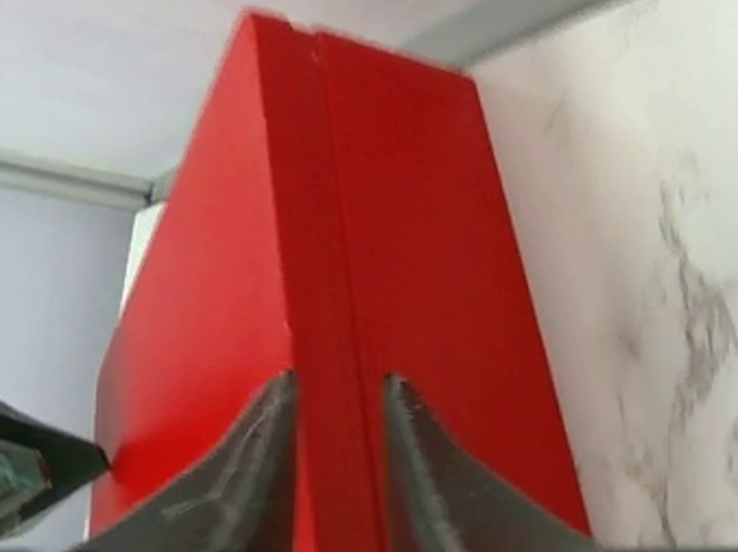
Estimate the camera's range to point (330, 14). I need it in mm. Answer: 346 mm.
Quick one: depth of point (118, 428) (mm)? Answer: Estimated at 355 mm.
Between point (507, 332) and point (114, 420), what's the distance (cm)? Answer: It comes to 21.1 cm.
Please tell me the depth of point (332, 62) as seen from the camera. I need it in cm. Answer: 24.1 cm, roughly.
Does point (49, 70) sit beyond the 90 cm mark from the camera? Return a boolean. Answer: false
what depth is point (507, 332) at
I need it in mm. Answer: 217 mm, roughly.
